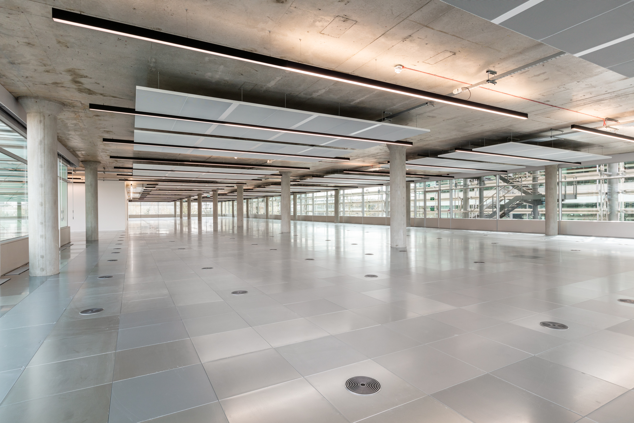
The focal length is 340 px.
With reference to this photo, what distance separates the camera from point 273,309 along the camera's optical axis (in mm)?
5867

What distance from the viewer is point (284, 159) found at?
56.5ft

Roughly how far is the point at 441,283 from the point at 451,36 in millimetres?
5172

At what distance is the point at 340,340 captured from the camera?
4.41 metres

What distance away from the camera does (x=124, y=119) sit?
1206 cm

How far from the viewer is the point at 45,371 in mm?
3627

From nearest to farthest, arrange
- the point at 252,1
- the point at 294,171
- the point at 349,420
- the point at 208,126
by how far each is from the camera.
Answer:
the point at 349,420, the point at 252,1, the point at 208,126, the point at 294,171

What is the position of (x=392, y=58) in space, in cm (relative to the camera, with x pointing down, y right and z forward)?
(-331, 163, 733)

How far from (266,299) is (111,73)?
6.39 metres

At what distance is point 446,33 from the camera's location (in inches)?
250

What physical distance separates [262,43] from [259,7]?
3.99 feet

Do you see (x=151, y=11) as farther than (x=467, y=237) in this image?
No

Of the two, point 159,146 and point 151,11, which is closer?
point 151,11

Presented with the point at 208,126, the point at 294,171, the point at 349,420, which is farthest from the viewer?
the point at 294,171

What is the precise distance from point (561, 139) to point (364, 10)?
15.1 metres

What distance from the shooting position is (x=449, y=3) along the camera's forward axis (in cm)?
424

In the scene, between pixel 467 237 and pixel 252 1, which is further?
pixel 467 237

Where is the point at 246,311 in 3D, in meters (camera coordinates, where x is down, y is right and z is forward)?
(1.70, -1.20, 5.75)

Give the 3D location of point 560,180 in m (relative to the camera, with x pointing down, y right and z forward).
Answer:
(-2.05, 16.25, 22.61)

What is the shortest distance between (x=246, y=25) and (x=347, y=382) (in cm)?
585

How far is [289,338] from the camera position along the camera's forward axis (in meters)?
4.52

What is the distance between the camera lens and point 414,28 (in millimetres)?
6176

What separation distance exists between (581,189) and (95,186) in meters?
31.0
